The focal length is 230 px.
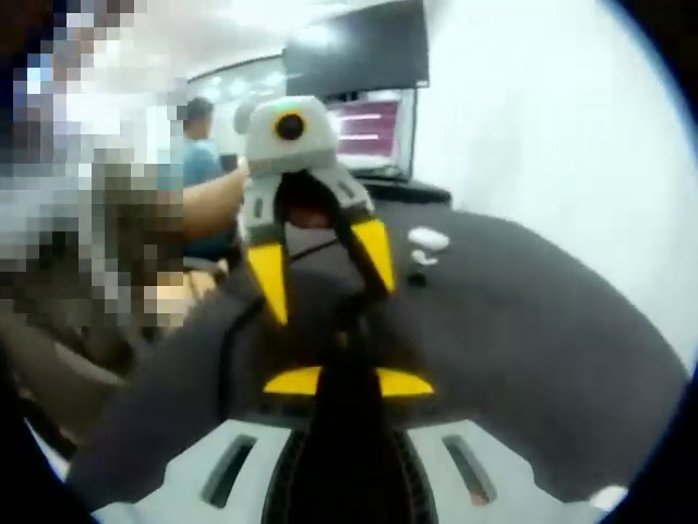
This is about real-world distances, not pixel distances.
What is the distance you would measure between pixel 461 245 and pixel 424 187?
3.860 ft

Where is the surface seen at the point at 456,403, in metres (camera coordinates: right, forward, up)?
(0.060, 0.103, -0.080)

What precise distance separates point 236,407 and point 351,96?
0.943 meters

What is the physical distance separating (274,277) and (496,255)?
0.348 meters

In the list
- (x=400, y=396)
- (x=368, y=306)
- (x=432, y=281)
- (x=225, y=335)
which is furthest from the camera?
(x=432, y=281)

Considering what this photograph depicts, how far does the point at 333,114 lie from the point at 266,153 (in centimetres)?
78.3

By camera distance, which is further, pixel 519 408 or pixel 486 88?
pixel 486 88

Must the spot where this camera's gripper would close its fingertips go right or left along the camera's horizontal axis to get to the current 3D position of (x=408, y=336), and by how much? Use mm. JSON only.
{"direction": "right", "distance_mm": 31}

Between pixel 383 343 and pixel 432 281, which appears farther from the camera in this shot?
pixel 432 281

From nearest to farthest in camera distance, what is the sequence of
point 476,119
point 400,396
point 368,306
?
point 400,396 < point 368,306 < point 476,119

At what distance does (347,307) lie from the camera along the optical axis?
19.1cm

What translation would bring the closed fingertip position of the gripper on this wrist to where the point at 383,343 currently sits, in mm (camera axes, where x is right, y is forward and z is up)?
(12, 25, 0)

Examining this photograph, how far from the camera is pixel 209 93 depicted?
2.119 m

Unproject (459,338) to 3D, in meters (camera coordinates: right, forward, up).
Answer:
(0.083, 0.155, -0.057)

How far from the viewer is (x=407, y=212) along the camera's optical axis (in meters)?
0.587

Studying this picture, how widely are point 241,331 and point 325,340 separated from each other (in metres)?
0.064

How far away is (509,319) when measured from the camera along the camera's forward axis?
175 millimetres

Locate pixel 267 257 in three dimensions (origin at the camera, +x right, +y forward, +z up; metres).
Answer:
(-0.051, 0.135, 0.004)

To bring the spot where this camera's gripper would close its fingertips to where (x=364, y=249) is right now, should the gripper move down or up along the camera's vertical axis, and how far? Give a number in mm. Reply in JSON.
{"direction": "up", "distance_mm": 64}

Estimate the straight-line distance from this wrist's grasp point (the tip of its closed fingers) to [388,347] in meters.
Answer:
0.026

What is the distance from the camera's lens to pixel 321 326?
0.546ft

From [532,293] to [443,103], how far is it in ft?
5.103

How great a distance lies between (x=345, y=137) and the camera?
2.490 feet

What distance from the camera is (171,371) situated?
0.105 metres

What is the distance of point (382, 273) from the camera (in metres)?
0.138

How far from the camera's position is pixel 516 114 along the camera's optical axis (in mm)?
547

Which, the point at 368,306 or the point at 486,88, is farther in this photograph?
the point at 486,88
